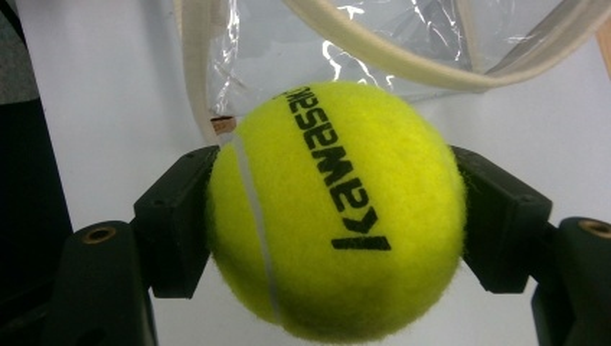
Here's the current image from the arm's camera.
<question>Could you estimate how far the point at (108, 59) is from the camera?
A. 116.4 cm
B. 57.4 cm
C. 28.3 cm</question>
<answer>C</answer>
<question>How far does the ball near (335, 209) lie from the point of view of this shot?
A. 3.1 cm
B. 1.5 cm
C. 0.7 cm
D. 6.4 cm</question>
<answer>D</answer>
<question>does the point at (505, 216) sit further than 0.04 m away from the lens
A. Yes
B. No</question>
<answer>A</answer>
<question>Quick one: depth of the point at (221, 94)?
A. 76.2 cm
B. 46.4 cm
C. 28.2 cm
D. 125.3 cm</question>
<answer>C</answer>
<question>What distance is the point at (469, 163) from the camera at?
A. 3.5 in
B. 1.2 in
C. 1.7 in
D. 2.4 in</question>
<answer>A</answer>
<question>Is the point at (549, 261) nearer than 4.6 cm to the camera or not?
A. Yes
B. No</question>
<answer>B</answer>
